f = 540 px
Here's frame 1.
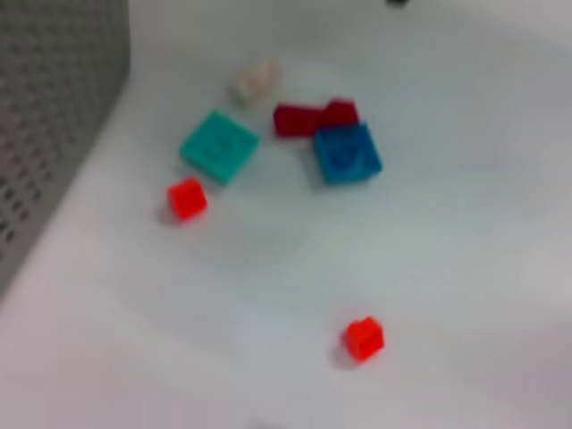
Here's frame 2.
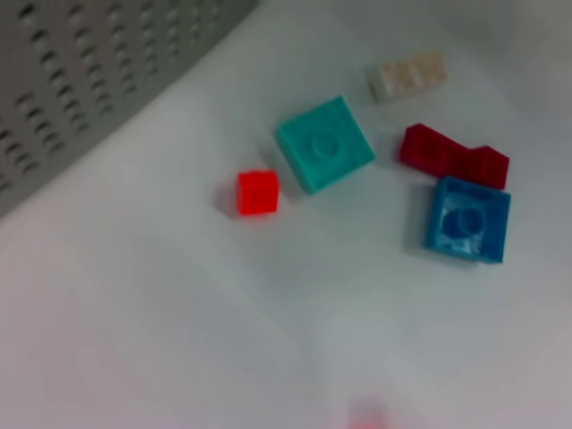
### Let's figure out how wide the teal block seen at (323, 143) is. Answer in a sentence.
That'd be about 1.4 in.

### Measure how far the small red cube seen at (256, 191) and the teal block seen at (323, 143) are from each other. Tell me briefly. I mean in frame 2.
approx 1.5 in

